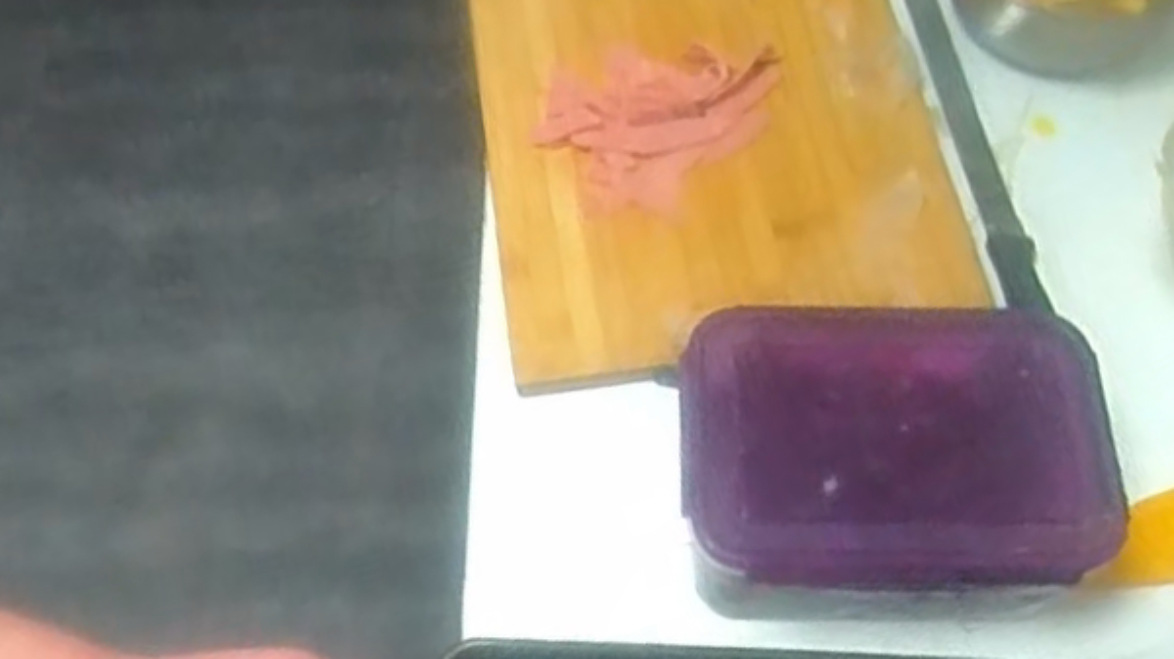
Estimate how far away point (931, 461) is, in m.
0.570
